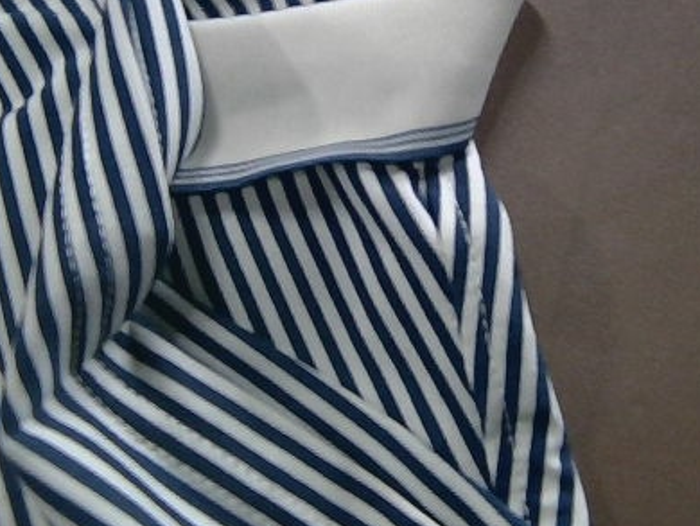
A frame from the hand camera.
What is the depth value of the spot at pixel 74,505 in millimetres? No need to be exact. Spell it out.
one hundred sixty-four millimetres

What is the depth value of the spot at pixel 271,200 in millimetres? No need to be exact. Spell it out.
one hundred eighty-one millimetres

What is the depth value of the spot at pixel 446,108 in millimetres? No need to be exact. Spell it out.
one hundred sixty-nine millimetres

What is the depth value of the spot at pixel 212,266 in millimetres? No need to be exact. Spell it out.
one hundred eighty-one millimetres

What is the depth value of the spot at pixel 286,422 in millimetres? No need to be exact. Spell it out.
one hundred seventy millimetres

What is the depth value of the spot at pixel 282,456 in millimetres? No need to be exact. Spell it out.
one hundred sixty-eight millimetres

